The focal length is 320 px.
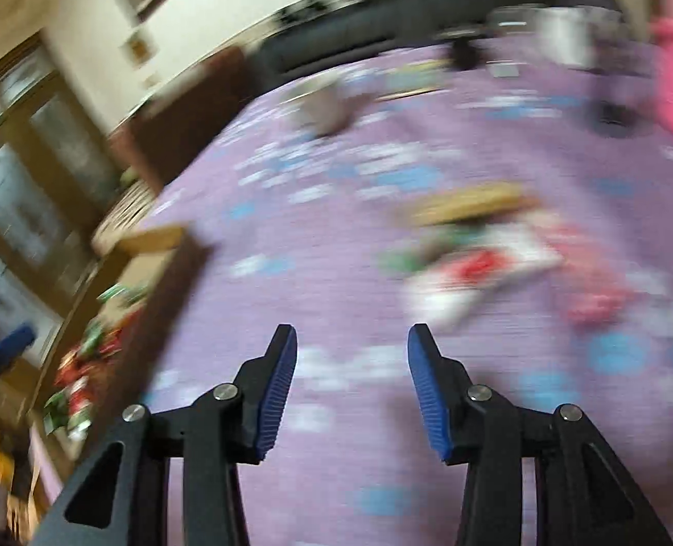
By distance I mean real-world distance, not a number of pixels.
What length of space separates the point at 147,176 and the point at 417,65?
1282 mm

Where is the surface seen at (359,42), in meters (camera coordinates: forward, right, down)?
(1.086, 0.089, -0.973)

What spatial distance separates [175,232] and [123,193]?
2.928 m

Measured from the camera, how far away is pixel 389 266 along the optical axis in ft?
0.634

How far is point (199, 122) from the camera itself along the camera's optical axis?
131.6 cm

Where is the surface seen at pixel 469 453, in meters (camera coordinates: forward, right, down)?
(0.062, 0.031, 0.044)

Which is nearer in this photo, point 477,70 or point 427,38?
point 477,70

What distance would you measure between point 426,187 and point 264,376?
18.7cm

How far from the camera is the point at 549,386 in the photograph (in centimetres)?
11.3

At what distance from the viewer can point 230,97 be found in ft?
4.708

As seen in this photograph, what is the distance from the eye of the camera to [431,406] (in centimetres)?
7.8

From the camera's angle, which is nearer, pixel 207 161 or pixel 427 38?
pixel 207 161

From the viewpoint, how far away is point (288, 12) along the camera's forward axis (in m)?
1.183

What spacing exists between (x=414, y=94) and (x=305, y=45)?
1207 millimetres

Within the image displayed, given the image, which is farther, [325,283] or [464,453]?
[325,283]

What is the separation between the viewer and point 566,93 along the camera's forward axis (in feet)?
0.741

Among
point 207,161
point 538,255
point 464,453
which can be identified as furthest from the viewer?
point 207,161

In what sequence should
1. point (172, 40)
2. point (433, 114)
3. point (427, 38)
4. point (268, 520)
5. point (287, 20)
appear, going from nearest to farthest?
point (268, 520) → point (433, 114) → point (427, 38) → point (287, 20) → point (172, 40)

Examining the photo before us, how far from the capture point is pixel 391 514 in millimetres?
105

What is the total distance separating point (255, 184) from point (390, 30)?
1137 mm

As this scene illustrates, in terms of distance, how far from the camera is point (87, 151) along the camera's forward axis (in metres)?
2.198

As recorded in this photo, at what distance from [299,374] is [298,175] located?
214mm

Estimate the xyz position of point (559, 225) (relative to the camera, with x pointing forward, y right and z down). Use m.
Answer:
(0.149, 0.129, -0.026)
